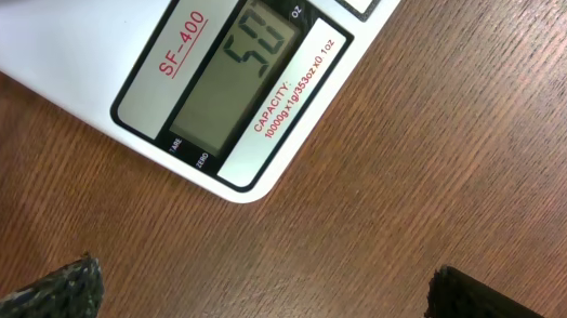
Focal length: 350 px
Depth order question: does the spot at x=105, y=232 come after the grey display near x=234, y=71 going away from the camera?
Yes
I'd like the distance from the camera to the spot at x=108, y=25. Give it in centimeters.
11 centimeters
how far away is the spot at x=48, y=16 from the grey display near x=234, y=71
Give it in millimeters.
59 millimeters
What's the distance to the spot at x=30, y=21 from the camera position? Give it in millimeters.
104 millimeters
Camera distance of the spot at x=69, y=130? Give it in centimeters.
14 centimeters
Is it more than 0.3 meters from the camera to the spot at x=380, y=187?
No
